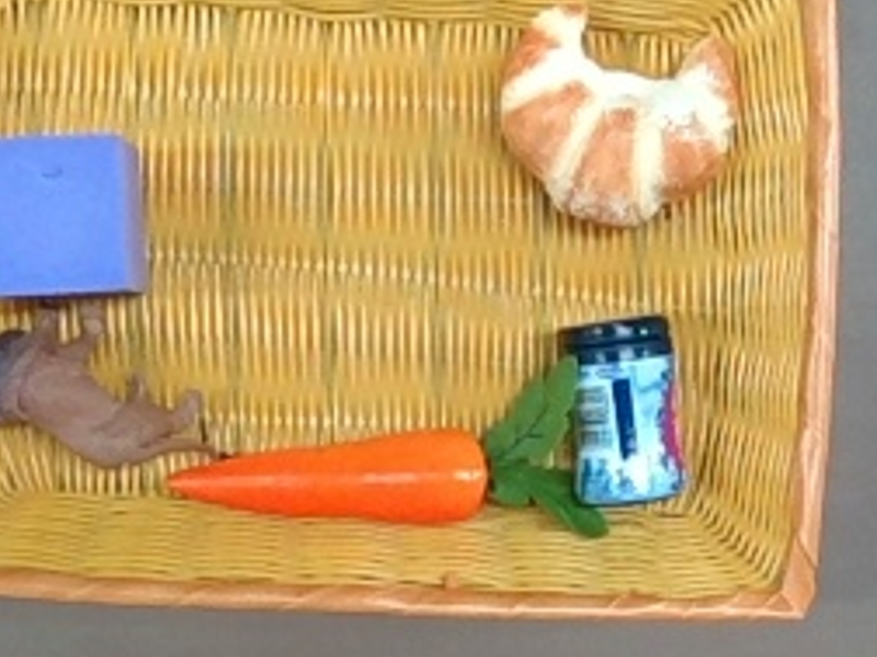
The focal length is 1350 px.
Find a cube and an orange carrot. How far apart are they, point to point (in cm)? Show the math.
Cube: pixel (53, 196), depth: about 53.5 cm
Orange carrot: pixel (426, 474), depth: about 58.5 cm
Difference across the image: about 18.3 cm
Depth difference = 58.5 - 53.5 = 5.0 cm
Total distance = sqrt(difference across the image^2 + depth difference^2) = sqrt(18.3^2 + 5.0^2) = 19.0 cm
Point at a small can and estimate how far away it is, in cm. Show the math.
Location: (624, 356)
Edge pixels: (615, 323), (632, 503)
Span in the image = sqrt((632 - 615)^2 + (503 - 323)^2) = 181 px
True span: about 7.7 cm
Distance = focal length * true span / span in the image = 1350 * 7.7 / 181 = 57.4 cm
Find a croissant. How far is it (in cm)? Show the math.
Location: (617, 144)
Edge pixels: (502, 97), (730, 145)
Span in the image = sqrt((730 - 502)^2 + (145 - 97)^2) = 233 px
True span: about 9.7 cm
Distance = focal length * true span / span in the image = 1350 * 9.7 / 233 = 56.2 cm
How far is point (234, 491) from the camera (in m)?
0.595
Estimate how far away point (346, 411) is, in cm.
61.4
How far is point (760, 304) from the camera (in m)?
0.586
